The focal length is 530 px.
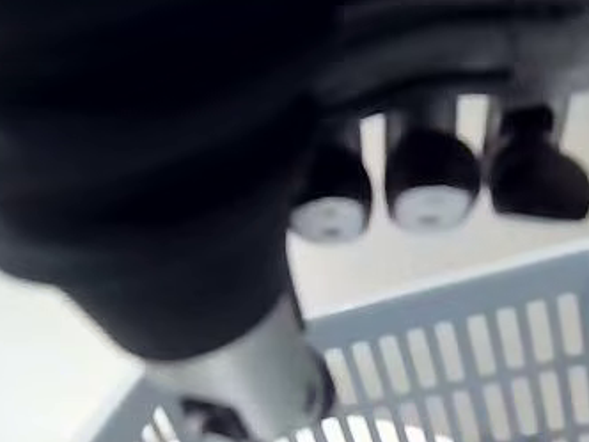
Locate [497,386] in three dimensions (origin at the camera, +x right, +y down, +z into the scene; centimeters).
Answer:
(12.0, 9.7, 30.8)

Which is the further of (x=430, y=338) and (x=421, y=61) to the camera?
(x=430, y=338)

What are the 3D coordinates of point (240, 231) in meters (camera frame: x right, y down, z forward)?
(-0.007, 0.001, 0.073)

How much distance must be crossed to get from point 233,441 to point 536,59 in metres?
0.097

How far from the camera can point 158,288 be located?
0.237 feet

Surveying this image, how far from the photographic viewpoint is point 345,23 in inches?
3.10

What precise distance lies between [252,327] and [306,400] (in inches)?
1.27

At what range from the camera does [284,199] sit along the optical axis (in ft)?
0.262

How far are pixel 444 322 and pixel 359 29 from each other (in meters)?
0.231

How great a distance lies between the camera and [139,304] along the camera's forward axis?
74 mm

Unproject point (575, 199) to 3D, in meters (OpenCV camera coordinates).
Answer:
(0.056, -0.004, 0.103)

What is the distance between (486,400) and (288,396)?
0.822 ft

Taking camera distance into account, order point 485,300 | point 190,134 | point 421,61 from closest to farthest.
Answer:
point 190,134, point 421,61, point 485,300

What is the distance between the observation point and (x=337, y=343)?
292 millimetres

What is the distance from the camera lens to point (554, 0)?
0.257ft

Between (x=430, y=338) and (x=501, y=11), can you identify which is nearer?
(x=501, y=11)

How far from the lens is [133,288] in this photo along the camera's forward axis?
7.1 centimetres

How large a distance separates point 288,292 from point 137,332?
2.8 cm

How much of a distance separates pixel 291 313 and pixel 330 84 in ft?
0.143

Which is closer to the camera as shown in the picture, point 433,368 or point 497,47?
point 497,47

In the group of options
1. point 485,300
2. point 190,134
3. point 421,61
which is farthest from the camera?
point 485,300

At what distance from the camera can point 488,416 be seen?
306 millimetres

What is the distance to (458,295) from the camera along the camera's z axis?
274mm
